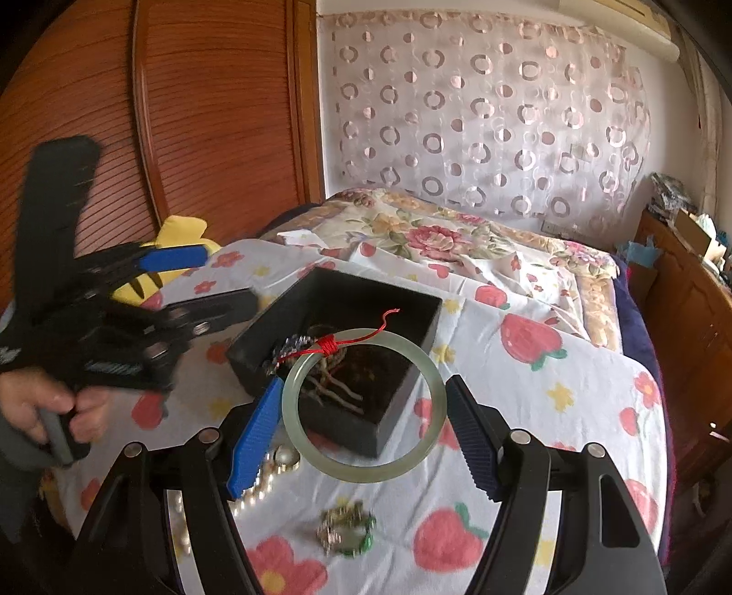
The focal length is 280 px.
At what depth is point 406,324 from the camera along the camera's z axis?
24.4cm

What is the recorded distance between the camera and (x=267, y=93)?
0.832m

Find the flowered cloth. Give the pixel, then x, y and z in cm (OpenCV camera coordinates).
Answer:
(572, 398), at (19.4, 8.5, 20.1)

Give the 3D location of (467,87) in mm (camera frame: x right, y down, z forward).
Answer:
(652, -1403, 1294)

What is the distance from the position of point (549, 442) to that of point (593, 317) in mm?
726

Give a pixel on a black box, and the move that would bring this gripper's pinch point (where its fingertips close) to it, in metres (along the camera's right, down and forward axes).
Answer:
[363, 429], offset (-0.002, 0.031, 0.019)

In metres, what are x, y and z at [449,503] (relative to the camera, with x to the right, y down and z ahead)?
(0.057, 0.131, 0.151)

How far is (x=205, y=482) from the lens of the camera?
0.052m

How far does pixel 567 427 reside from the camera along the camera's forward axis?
18.0cm

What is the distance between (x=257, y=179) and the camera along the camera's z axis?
0.990m

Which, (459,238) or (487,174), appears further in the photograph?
(487,174)

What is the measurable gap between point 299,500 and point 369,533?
0.173 ft

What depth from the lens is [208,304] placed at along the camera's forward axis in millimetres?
120

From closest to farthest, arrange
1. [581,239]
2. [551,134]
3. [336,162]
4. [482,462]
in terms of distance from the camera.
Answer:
1. [482,462]
2. [551,134]
3. [581,239]
4. [336,162]

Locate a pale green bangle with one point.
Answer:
(364, 405)

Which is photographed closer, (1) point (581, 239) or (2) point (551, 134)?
(2) point (551, 134)

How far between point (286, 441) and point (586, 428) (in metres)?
0.257

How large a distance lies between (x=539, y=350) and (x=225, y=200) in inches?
40.93

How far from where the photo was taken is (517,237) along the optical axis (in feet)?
3.407

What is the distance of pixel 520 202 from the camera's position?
5.281ft
